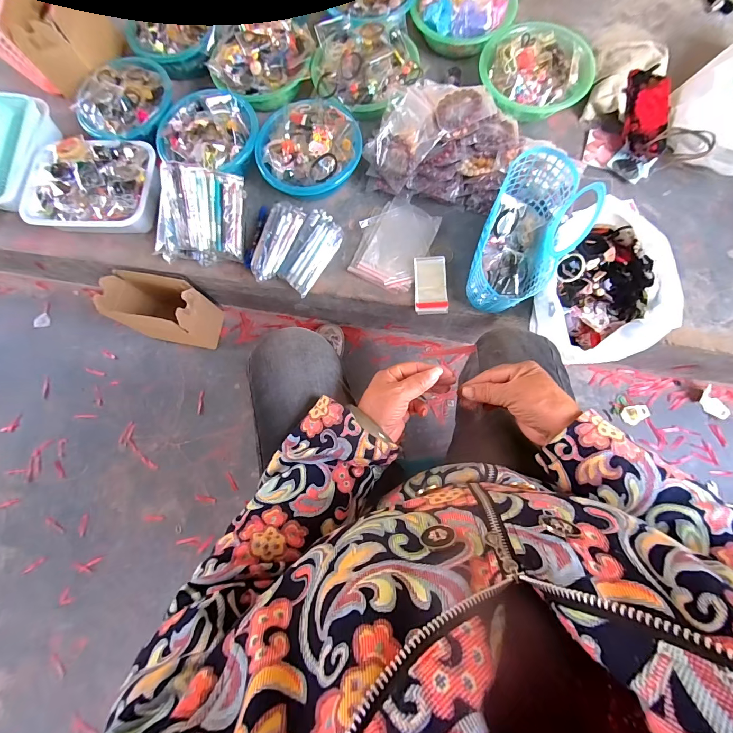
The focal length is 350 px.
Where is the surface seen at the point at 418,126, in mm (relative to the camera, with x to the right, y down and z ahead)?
(106, -495, 713)

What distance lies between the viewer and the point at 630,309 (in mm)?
658

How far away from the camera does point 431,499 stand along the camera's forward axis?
11.31 inches

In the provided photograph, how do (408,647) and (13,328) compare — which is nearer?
(408,647)

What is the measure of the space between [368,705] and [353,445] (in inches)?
8.78

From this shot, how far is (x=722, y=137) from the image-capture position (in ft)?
2.401

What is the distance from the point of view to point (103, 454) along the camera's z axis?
889 mm

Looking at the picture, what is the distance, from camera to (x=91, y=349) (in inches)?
37.67

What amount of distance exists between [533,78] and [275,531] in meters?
0.993

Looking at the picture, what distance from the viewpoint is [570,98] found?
0.767 metres

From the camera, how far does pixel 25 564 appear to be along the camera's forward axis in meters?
0.849

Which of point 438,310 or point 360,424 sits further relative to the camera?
point 438,310

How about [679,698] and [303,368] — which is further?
[303,368]

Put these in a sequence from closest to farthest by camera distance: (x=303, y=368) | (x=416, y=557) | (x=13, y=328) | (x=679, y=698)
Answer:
(x=679, y=698) < (x=416, y=557) < (x=303, y=368) < (x=13, y=328)

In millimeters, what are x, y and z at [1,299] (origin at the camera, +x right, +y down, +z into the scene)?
(-1053, -195, 1000)

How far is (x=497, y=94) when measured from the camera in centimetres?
76.4

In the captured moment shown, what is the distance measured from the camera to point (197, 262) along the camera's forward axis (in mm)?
757

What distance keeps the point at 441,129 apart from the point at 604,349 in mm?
520

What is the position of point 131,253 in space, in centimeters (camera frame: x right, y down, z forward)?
(-53.2, -25.7, 78.5)

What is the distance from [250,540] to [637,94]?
1.119 metres

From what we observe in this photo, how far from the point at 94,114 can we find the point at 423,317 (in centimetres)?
86.0

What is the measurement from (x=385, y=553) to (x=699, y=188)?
1.004 meters

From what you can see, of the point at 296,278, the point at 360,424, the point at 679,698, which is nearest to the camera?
the point at 679,698
